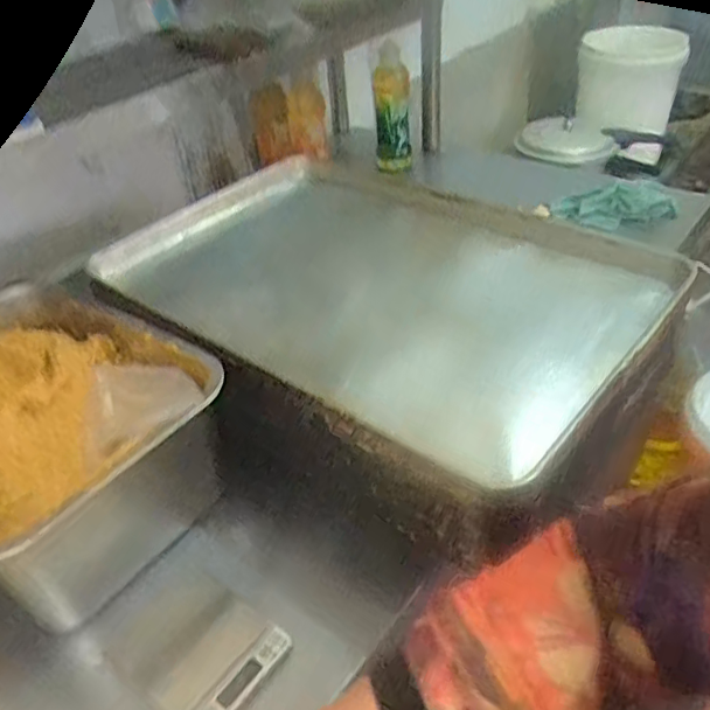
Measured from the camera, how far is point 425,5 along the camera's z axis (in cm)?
101.8

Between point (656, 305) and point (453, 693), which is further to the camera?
point (656, 305)

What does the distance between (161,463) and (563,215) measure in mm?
806

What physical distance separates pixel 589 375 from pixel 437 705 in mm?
498

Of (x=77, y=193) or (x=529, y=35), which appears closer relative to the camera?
(x=77, y=193)

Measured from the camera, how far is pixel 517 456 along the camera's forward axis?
82.2cm

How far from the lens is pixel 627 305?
711mm

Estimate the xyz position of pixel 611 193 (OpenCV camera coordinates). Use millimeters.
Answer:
(411, -259, 1062)

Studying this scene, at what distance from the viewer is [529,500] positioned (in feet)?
1.641

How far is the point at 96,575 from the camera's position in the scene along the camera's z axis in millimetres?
586

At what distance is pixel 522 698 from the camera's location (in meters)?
0.296

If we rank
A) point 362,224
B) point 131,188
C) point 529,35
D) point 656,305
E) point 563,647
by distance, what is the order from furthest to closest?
point 529,35, point 131,188, point 362,224, point 656,305, point 563,647

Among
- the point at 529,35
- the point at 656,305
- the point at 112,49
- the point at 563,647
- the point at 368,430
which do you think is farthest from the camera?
the point at 529,35

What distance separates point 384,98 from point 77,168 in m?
0.533

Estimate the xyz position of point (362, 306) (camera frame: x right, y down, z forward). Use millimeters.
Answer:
(10, -61, 834)

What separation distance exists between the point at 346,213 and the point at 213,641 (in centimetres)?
56.9

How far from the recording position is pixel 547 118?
1.879 m

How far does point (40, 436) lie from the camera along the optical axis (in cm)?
61.4

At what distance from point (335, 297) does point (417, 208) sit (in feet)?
0.532

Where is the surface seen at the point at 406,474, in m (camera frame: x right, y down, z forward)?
(0.043, 0.099, 0.550)

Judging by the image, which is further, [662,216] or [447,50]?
[447,50]

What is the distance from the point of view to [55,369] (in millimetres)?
661

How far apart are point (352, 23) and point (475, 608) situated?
1.134m
